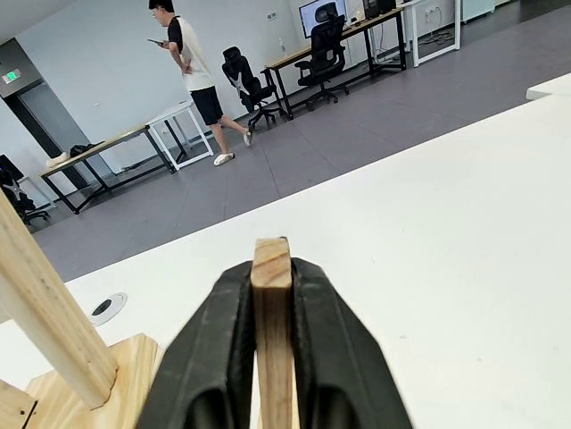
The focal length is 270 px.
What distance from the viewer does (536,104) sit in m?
0.375

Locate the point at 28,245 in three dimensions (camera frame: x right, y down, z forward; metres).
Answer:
(-0.158, 0.004, 0.169)

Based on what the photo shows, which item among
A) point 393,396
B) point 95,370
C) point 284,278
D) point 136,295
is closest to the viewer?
point 393,396

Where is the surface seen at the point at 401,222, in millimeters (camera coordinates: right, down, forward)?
(129, -17, 290)

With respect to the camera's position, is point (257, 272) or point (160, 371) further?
point (257, 272)

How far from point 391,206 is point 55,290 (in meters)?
0.320

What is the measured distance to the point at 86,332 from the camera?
0.641 feet

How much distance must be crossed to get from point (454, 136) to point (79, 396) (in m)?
0.507

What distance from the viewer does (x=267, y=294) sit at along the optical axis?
3.08 inches

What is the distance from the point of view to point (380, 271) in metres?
0.250

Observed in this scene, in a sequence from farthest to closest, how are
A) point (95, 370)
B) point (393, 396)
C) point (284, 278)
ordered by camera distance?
point (95, 370) > point (284, 278) > point (393, 396)

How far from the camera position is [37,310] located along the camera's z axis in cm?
16.3

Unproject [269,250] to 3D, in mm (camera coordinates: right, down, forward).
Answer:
(-4, 4, 92)

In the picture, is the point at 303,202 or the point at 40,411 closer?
the point at 40,411

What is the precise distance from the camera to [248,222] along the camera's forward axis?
419mm

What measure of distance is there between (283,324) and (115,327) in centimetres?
33.7

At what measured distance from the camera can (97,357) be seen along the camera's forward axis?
19.9cm

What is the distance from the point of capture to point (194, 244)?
1.408 feet

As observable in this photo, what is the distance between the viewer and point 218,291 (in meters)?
0.074

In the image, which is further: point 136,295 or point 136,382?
point 136,295

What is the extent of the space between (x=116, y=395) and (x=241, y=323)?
199mm

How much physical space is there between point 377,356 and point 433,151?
1.296 feet
